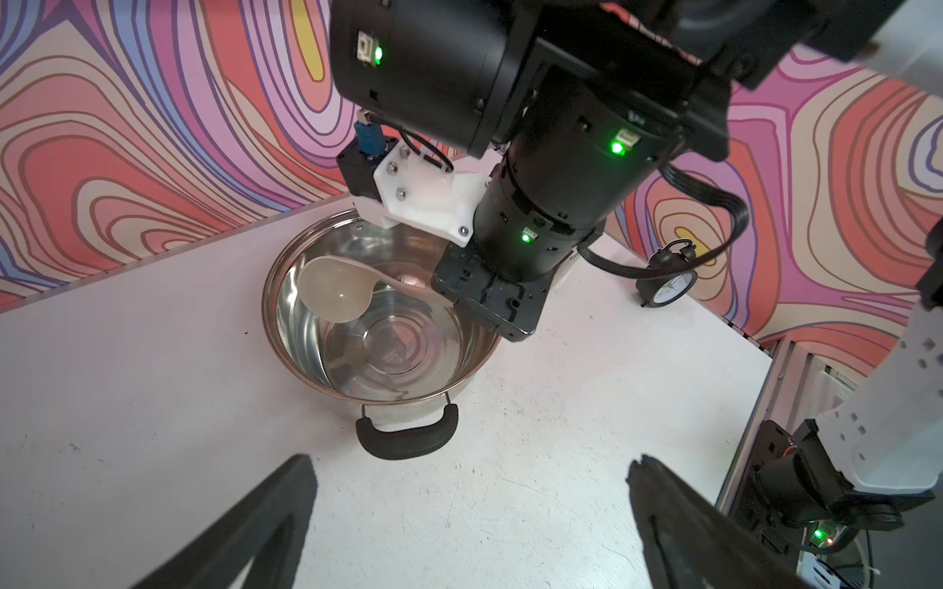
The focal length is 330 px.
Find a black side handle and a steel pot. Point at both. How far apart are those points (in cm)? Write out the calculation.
Black side handle: at (414, 442), depth ≈ 26.2 cm
Steel pot: at (391, 362), depth ≈ 43.4 cm
Difference in the image plane ≈ 6.6 cm
Depth difference = 43.4 − 26.2 = 17.2 cm
Straight-line distance = √(difference in the image plane² + depth difference²) = √(6.6² + 17.2²) = 18.4 cm
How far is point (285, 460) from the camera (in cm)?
34.8
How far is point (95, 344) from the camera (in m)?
0.39
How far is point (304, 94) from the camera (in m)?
0.51
